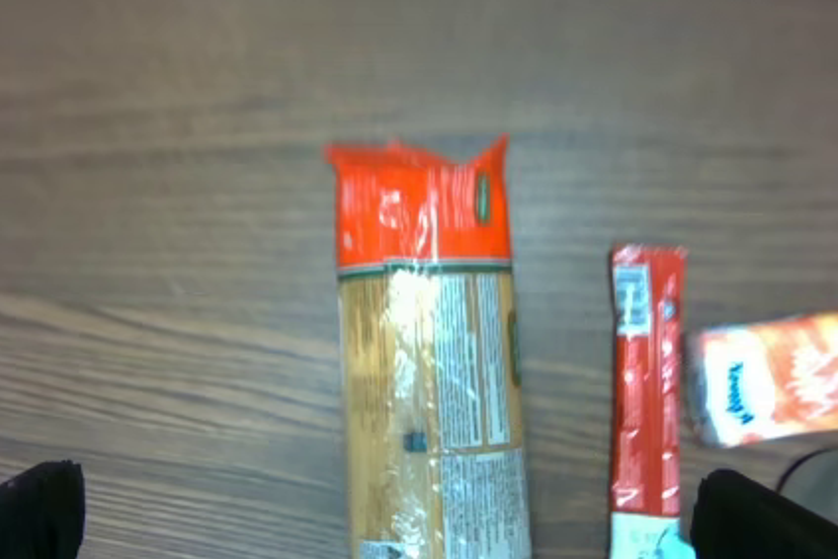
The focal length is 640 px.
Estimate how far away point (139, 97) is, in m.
0.346
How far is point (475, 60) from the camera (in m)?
0.334
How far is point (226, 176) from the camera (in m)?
0.337
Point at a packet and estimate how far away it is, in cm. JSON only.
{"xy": [787, 378], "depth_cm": 27.7}
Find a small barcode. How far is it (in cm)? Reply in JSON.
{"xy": [635, 273], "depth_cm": 30.6}
